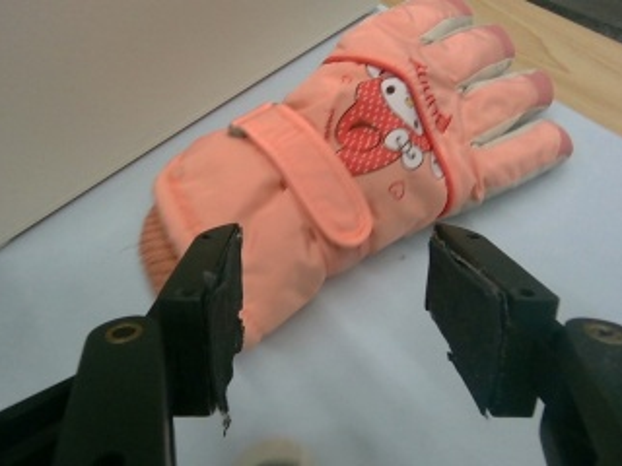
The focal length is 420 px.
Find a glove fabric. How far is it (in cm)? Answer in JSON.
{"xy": [403, 136], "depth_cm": 16.8}
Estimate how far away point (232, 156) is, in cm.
16.7
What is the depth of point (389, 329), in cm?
17.6
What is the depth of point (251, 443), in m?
0.16
